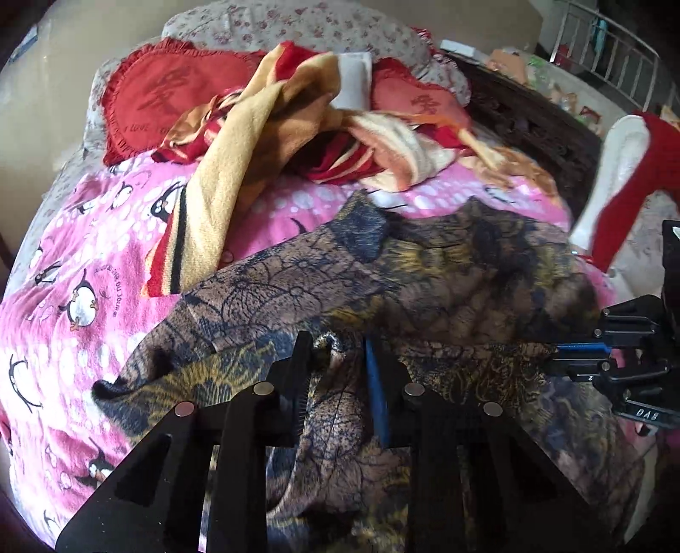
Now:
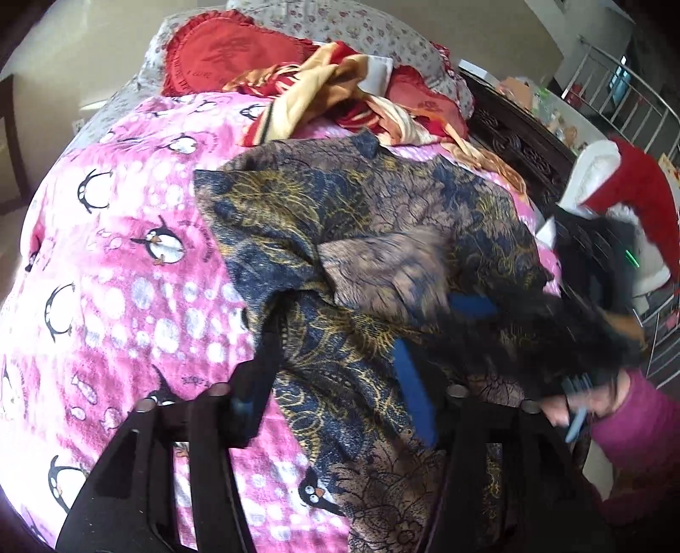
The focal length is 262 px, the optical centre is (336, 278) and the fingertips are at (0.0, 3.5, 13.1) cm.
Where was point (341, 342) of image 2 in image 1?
out of view
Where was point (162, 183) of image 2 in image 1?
[74, 390]
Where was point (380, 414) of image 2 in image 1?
out of view
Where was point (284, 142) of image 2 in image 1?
[204, 297]
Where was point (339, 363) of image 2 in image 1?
out of view
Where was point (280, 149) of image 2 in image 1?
[199, 319]
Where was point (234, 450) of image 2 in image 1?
out of view
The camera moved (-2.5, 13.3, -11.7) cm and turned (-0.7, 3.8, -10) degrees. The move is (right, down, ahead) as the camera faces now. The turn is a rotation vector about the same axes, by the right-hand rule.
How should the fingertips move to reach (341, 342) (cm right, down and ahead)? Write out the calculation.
Match in image 1: out of view, so can't triangulate
Depth by eye ≈ 19.2 cm
Right of the camera = (x - centre x) · depth / focal length = (341 - 336) · 19.2 / 262 = 0.4 cm
Down from the camera = (y - centre y) · depth / focal length = (342 - 278) · 19.2 / 262 = 4.7 cm
From the fingertips = (right, down, depth) - fingertips = (0.4, 4.7, 19.2) - (0.0, 3.5, 13.1) = (0.4, 1.2, 6.1) cm
Between the fingers? no
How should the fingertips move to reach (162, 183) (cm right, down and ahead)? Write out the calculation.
Match in image 1: (74, 390)
Lens distortion: too large to triangulate
Depth by eye ≈ 20.0 cm
Right of the camera ≈ -16.7 cm
Down from the camera ≈ -9.2 cm
From the fingertips = (right, down, depth) - fingertips = (-16.7, -9.2, 20.0) - (0.0, 3.5, 13.1) = (-16.7, -12.7, 6.9) cm
Between the fingers? no
